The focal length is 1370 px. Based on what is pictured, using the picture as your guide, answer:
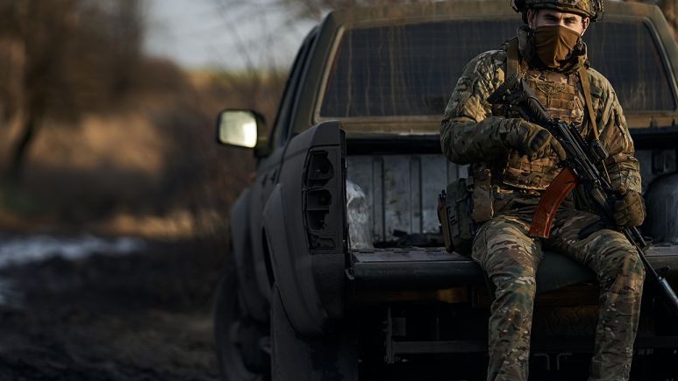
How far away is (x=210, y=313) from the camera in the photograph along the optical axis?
1115cm

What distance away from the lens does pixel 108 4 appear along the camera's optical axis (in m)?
60.8

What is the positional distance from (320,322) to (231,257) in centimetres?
252

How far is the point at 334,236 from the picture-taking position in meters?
4.40

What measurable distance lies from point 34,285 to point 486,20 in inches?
302

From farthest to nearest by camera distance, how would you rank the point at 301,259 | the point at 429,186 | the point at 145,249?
the point at 145,249 > the point at 429,186 > the point at 301,259

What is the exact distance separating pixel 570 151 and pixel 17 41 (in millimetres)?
34991

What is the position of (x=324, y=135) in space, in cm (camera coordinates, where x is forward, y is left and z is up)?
(447, 5, 18)

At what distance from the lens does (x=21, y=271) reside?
46.1 feet

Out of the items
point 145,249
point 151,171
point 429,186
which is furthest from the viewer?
point 151,171

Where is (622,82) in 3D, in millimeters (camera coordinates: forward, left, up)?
(5759, -1192, 454)

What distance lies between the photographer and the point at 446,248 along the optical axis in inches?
196

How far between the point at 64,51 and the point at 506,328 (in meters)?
35.8

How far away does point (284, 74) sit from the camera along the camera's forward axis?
40.0 feet

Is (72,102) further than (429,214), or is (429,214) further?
(72,102)

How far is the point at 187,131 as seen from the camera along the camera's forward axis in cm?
1562

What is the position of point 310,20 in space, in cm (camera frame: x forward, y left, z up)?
(1477, 31, 183)

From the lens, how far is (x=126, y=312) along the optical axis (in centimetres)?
1116

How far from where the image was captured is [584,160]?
477cm

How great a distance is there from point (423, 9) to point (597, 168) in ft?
4.84

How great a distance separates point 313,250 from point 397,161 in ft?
4.08

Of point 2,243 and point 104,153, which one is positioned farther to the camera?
point 104,153

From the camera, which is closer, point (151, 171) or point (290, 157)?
point (290, 157)
